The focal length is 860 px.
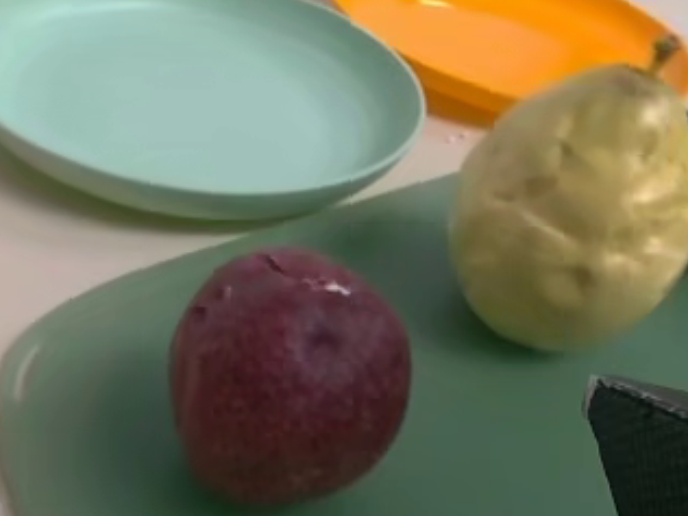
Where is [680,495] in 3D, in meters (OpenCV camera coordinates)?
(0.032, 0.023, 0.087)

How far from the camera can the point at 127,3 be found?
16.30 inches

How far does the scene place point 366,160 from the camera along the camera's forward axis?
352 mm

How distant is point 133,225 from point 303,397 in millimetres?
140

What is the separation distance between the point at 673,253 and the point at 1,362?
0.19 m

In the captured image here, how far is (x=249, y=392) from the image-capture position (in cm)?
17.7

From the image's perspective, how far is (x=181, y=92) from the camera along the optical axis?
37.4 cm

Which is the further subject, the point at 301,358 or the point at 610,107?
the point at 610,107

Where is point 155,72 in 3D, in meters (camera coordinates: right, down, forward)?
(-0.084, -0.082, 0.382)

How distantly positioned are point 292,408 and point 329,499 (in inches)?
2.04

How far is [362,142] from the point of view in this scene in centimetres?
36.7

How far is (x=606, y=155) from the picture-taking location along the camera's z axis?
245mm

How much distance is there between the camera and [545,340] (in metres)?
0.26

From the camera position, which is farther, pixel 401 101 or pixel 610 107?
pixel 401 101

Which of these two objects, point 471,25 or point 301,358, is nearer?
point 301,358

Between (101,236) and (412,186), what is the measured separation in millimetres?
132

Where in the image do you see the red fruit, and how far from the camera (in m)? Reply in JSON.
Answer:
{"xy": [290, 377], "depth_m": 0.177}

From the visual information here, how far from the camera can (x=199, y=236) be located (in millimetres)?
298
